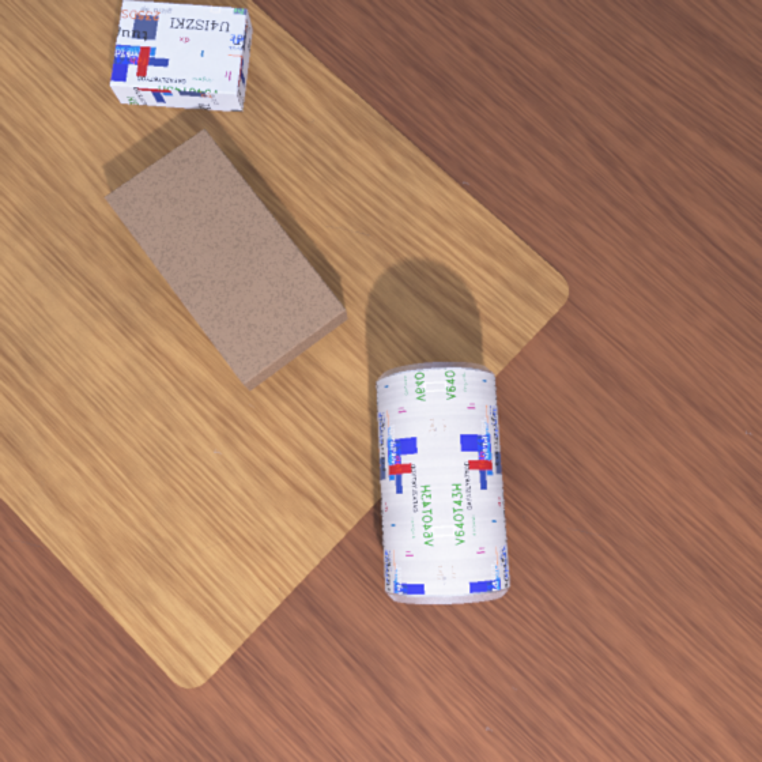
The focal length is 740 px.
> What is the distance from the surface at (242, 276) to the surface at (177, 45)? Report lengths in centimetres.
15.9
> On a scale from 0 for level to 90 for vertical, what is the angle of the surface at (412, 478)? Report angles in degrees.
30
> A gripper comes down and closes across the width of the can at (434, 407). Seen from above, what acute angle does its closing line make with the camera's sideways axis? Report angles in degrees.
3
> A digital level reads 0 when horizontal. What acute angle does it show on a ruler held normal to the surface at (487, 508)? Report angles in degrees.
50
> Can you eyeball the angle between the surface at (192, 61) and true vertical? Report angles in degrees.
90
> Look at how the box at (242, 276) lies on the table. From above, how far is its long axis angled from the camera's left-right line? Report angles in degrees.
53
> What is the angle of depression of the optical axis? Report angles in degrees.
80
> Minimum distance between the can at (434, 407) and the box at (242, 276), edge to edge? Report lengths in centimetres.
4.6
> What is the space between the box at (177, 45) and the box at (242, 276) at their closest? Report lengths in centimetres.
2.5
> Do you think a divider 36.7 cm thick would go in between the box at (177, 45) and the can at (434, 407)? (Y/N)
N.
